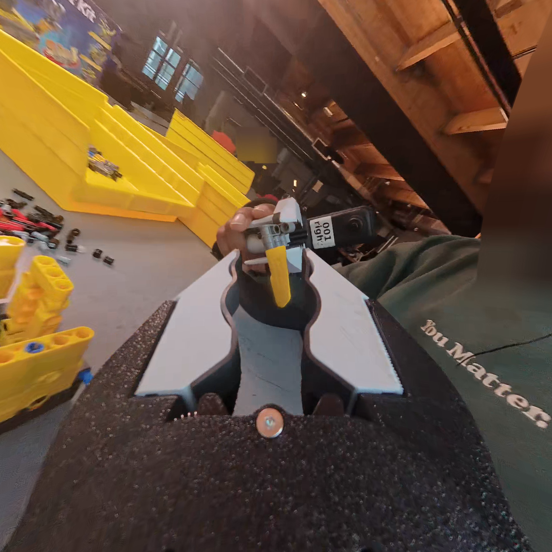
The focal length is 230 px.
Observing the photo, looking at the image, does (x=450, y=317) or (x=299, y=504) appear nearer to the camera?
(x=299, y=504)

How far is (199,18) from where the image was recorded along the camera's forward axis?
368.6cm

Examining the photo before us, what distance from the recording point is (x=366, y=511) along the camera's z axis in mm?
40

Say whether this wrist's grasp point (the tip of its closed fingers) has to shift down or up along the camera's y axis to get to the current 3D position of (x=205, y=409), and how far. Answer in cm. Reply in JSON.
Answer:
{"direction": "down", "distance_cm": 4.8}

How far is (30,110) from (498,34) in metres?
3.44

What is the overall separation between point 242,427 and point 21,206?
324mm

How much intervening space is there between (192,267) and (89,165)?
0.25 metres

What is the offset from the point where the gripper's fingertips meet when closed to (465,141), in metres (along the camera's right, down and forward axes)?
(2.964, -2.102, 3.479)

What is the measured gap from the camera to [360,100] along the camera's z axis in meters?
3.52

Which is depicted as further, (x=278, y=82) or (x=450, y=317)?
(x=278, y=82)

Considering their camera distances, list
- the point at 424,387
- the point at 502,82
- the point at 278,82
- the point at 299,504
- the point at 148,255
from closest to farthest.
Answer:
the point at 299,504 < the point at 424,387 < the point at 148,255 < the point at 502,82 < the point at 278,82

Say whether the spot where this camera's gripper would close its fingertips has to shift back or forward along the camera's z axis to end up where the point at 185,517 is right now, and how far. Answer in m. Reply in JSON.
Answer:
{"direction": "back", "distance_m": 0.113}

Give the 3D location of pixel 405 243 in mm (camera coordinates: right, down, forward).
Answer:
(233, -58, 416)

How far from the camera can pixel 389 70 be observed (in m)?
3.16

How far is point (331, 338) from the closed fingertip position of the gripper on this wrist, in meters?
0.09

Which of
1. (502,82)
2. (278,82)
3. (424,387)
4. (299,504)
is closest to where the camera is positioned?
(299,504)

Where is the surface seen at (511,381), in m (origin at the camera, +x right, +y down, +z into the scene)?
(0.195, 0.088, 0.192)

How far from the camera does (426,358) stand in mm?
71

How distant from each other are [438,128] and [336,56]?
185.2 centimetres

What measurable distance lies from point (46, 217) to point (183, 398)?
29.3cm

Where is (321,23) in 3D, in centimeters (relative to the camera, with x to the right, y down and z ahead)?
(60.1, -332.7, 305.4)

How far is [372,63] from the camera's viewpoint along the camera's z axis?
10.147ft

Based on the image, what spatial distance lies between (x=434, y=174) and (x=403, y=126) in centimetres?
99.8

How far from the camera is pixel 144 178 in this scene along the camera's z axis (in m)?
0.45

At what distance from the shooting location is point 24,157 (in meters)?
0.27

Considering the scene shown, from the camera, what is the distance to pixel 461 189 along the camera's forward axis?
12.918 ft

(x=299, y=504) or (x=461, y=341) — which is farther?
(x=461, y=341)
